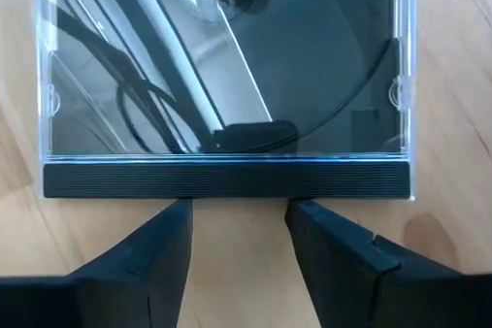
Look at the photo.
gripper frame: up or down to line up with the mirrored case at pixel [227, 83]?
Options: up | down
up
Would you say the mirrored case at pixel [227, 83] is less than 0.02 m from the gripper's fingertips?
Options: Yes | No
No
